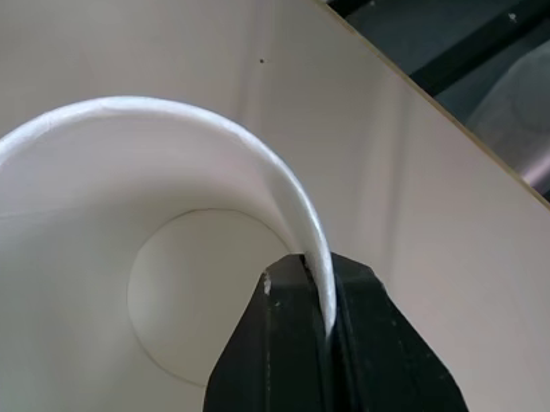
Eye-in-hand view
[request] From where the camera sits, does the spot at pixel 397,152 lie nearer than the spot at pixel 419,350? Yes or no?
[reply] No
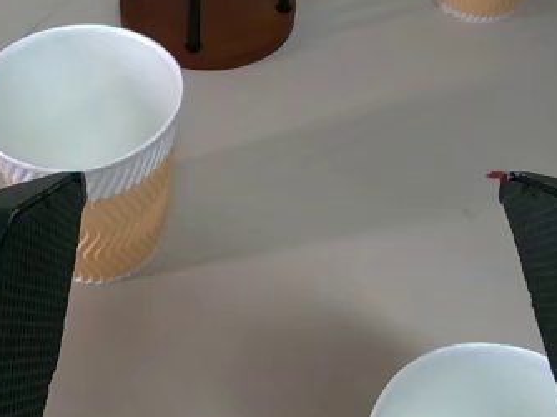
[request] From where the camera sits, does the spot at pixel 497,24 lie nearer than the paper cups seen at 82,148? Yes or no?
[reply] No
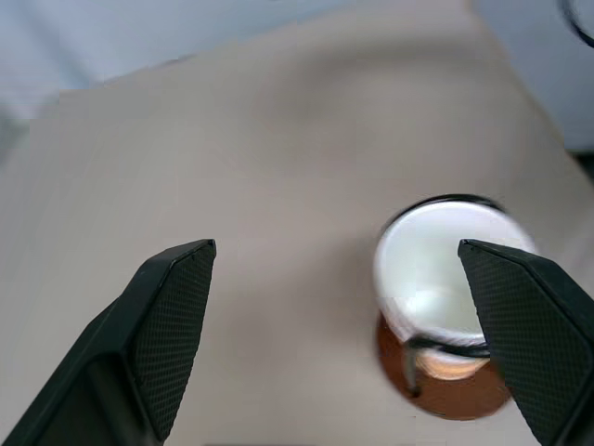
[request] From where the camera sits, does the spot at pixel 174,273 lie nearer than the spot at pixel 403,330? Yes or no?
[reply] Yes
